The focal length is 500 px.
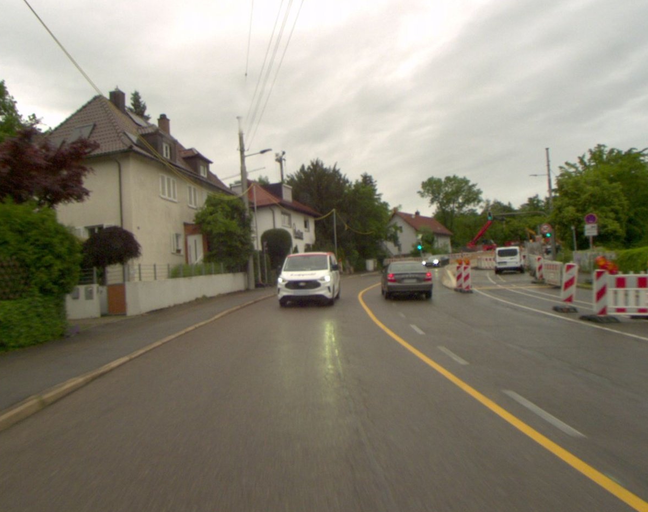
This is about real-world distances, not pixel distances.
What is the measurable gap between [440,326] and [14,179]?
47.3ft

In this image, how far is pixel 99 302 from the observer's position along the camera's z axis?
51.1 feet

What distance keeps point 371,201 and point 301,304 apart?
3916cm

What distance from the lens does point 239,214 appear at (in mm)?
27878

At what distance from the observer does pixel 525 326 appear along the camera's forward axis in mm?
11949

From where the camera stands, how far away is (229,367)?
8.12 metres

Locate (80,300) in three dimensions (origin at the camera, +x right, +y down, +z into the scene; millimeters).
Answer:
(-8125, 1450, 15564)

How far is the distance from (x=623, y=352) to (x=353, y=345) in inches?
175

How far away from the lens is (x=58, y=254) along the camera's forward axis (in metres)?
10.3

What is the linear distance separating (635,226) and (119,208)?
55.2 meters

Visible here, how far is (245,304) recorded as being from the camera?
1861cm

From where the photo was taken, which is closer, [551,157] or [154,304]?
[154,304]

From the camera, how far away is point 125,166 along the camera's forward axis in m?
22.2

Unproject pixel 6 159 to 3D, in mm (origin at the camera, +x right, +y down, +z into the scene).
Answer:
(-10388, -3139, 15105)

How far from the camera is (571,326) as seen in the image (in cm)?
1178

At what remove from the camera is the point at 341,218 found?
5297cm

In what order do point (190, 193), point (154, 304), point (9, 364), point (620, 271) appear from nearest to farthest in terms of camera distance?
point (9, 364) → point (154, 304) → point (620, 271) → point (190, 193)

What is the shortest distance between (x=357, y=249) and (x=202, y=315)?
37.3 meters

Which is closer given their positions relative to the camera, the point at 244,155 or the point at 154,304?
the point at 154,304

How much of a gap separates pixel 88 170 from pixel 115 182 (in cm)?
316

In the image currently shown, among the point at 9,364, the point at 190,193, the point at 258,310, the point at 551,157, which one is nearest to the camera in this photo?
the point at 9,364

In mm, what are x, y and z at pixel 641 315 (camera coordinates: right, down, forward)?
(6820, 1314, 11857)
